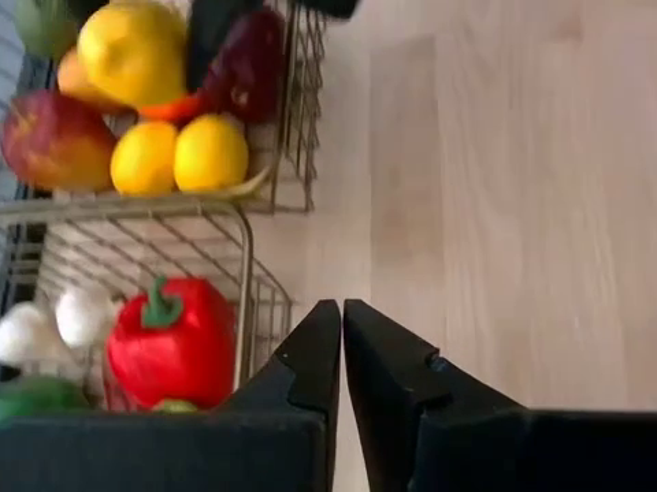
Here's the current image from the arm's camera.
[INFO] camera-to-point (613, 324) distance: 25.6 centimeters.
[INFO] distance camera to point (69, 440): 3.3 centimeters.
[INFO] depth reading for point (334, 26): 35.7 centimeters.
